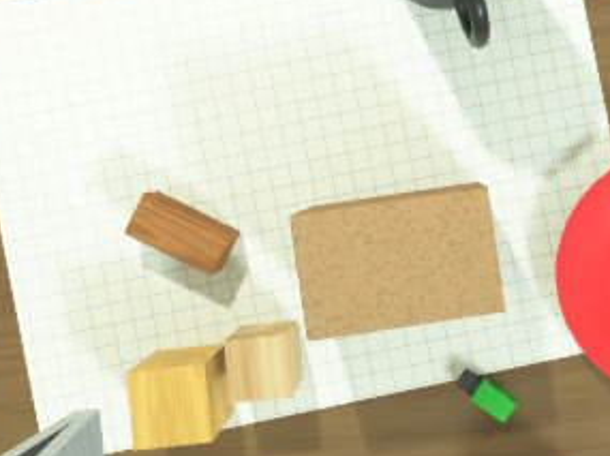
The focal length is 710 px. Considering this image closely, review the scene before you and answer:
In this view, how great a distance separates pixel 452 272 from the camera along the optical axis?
0.380 metres

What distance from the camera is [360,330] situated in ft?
1.286

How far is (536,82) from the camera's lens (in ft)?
1.414

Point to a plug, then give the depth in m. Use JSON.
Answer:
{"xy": [486, 394], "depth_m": 0.448}

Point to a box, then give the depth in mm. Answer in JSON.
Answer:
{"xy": [397, 262], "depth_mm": 385}

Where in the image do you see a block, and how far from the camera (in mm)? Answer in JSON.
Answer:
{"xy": [264, 362], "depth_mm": 442}

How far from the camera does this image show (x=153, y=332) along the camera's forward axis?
491 mm

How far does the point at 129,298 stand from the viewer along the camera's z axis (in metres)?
0.491

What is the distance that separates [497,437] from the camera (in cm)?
46.0
